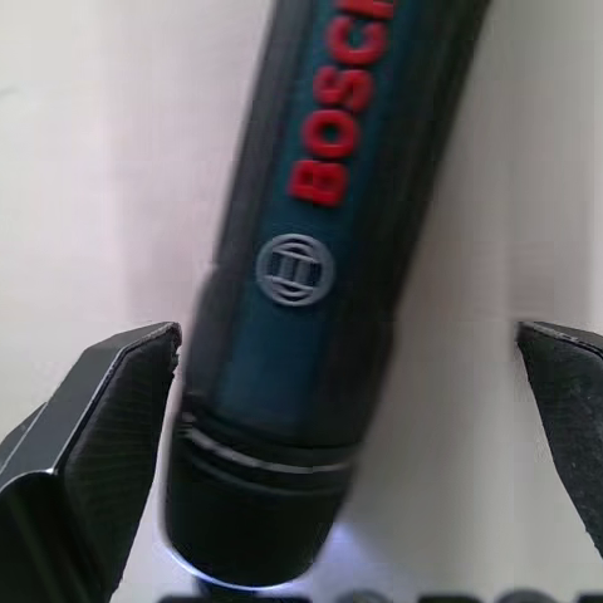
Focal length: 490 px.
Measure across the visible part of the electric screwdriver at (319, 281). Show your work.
True span ≈ 3.2 cm
Endpoints: (216, 253), (395, 303)
Span in the image = √((395 - 216)² + (303 - 253)²) = 186 px
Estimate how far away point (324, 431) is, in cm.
8.4
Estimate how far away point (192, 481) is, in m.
0.088
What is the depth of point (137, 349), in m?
0.082
